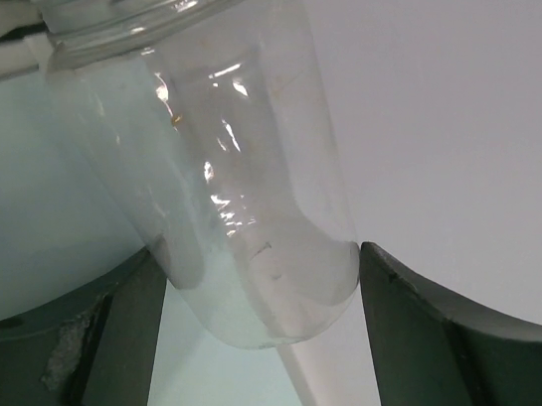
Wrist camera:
[request] Distance of point (6, 217) from the lens? Tell me briefly.
[reply] Approximately 10.1 cm.
[request] What's the distance from my viewpoint to point (120, 47)? Tell me briefly.
[reply] 10.9 cm from the camera.
[request] camera to point (341, 138) distance pls
Answer in a sentence.
[reply] I'd estimate 18.1 cm.
[request] Relative to the camera, is point (454, 40) nearer than point (1, 237)?
[reply] no
